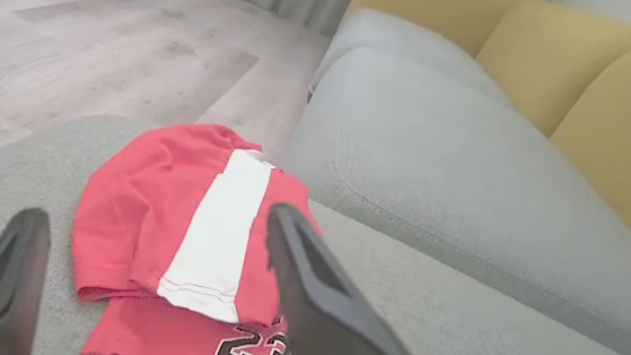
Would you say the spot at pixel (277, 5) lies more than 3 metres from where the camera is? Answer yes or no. Yes.
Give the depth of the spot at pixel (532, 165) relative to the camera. The depth is 1.06 metres.
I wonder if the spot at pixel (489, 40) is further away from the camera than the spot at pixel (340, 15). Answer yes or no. No.
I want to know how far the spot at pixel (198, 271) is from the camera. The depth is 0.29 metres.
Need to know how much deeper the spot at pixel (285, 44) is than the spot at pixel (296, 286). Something like 2.94 metres.
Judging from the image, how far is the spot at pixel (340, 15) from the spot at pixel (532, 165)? It's about 2.94 metres.
